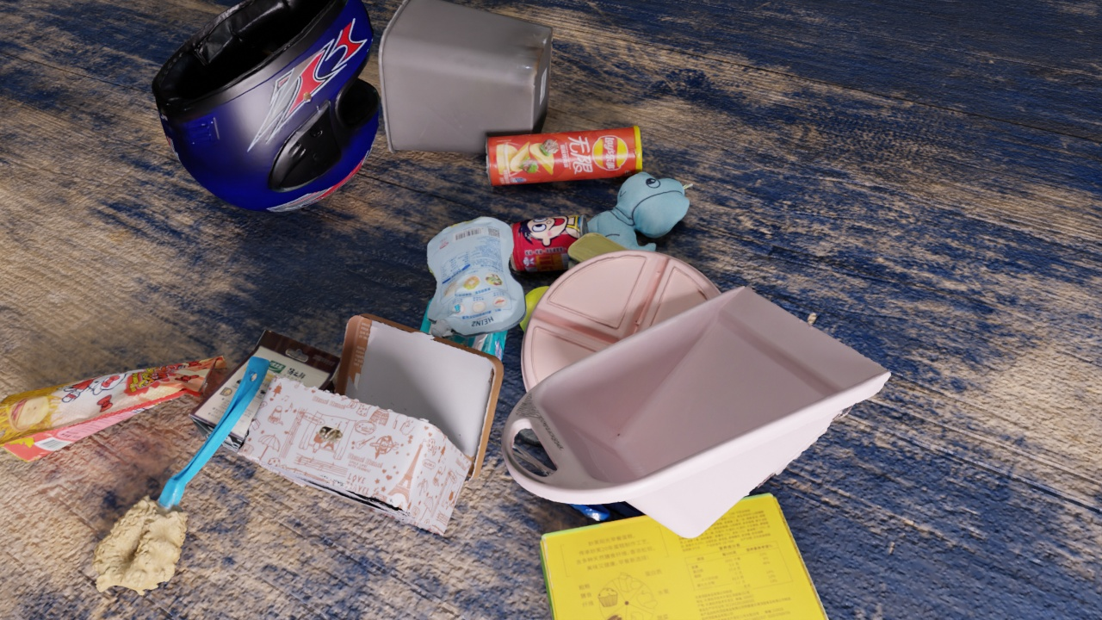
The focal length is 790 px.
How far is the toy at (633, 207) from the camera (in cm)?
102.7
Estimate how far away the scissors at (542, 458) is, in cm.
74.3
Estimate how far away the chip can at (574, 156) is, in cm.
110.9
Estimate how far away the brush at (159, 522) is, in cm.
76.4
